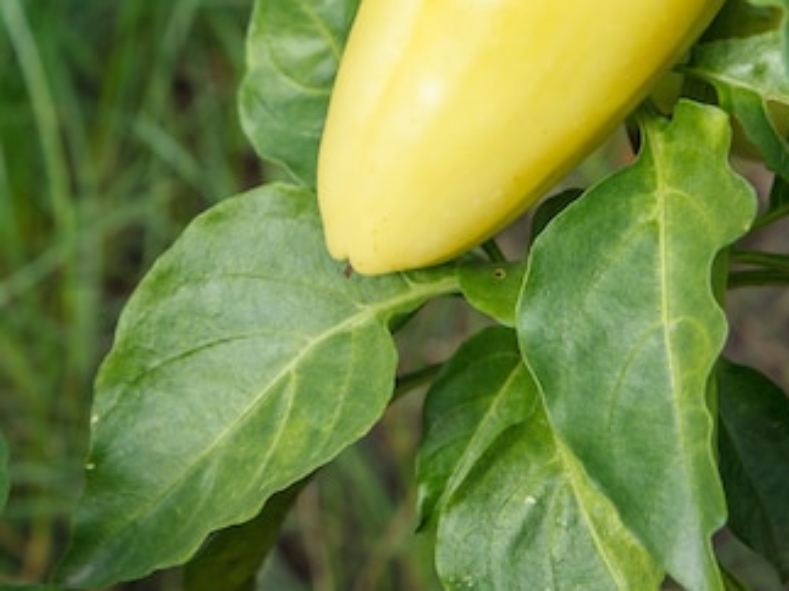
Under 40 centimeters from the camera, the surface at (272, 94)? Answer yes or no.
no

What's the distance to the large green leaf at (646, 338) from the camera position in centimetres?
58.0 centimeters

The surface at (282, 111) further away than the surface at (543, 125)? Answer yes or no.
yes

